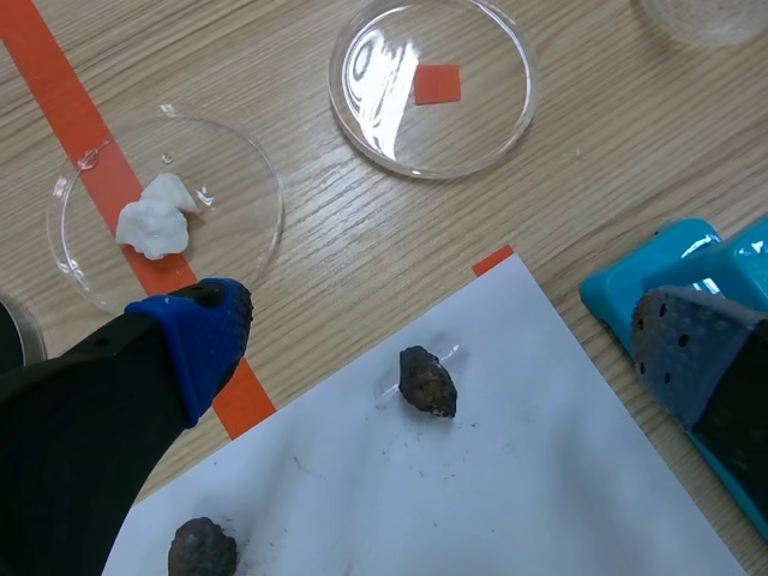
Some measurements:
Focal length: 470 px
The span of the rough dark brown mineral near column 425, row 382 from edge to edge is 0.8 inches.
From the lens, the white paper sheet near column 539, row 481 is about 7.1 inches away.
